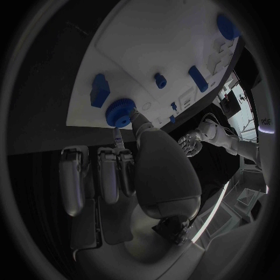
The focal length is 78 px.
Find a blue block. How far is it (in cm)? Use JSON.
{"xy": [100, 90], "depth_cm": 6.2}
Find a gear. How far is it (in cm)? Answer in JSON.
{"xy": [119, 112], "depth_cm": 12.6}
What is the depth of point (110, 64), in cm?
6.7
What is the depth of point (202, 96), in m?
0.26
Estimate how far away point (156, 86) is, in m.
0.11
